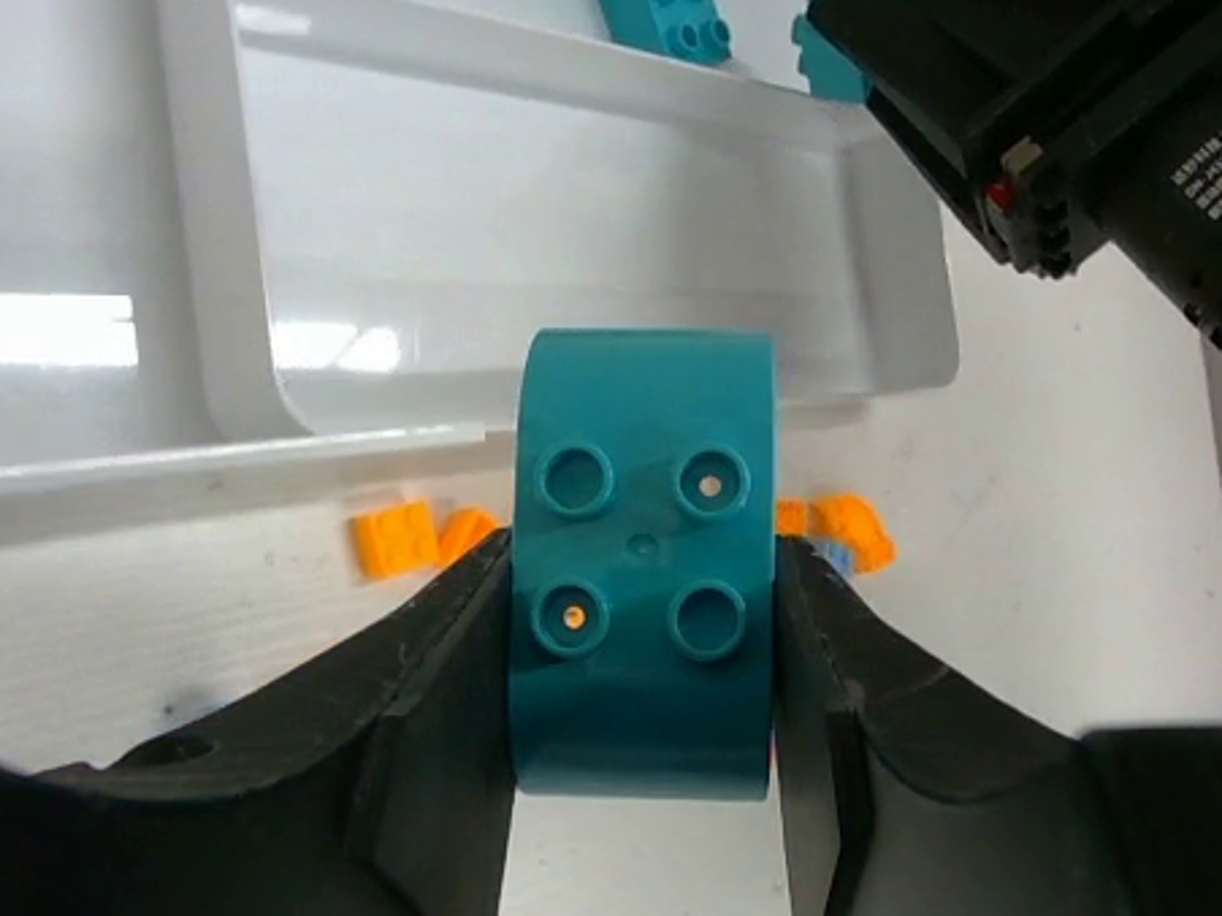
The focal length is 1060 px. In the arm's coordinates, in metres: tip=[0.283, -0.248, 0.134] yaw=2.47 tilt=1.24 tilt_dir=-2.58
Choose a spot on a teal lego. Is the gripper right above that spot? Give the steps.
Teal lego: pixel (643, 451)
Where the gripper would land: (284, 600)
Error right in the picture ≈ -0.017 m (measured parallel to the ground, though from here the point appears right of the landing spot)
Error up in the picture ≈ 0.010 m
Picture right, in the arm's axes = (cos(yaw), sin(yaw)) = (cos(2.47), sin(2.47)) = (-0.783, 0.622)
Picture up, in the arm's axes = (-sin(yaw), cos(yaw)) = (-0.622, -0.783)
Move = error right · picture right + error up · picture up = -0.017 · (-0.783, 0.622) + 0.010 · (-0.622, -0.783) = (0.007, -0.018) m
Target = tip + move = (0.283, -0.248) + (0.007, -0.018) = (0.290, -0.266) m
Length of the move = √(0.007² + (-0.018)²) = 0.019 m
Lined up (within 0.02 m)? 0.019 < 0.02, so yes
